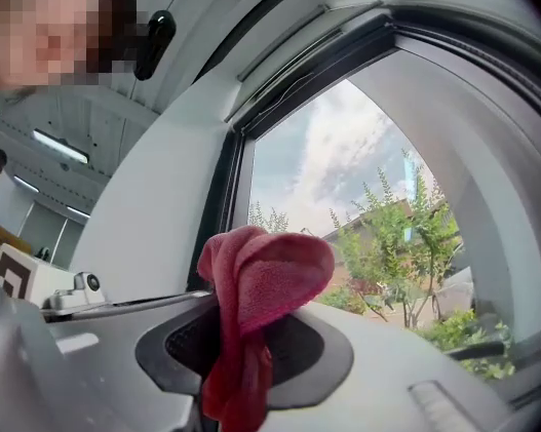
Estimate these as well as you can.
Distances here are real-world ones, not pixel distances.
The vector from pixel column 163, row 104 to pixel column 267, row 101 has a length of 158.0 centimeters.
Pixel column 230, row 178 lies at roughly 44.9 centimeters from the camera.
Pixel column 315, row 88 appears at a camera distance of 43.6 centimeters.
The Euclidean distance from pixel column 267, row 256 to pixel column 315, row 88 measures 59.1 centimeters.
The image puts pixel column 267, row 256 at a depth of 9.2 centimeters.
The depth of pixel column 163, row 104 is 122.8 centimeters.
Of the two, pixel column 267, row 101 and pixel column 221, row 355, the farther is pixel column 267, row 101.
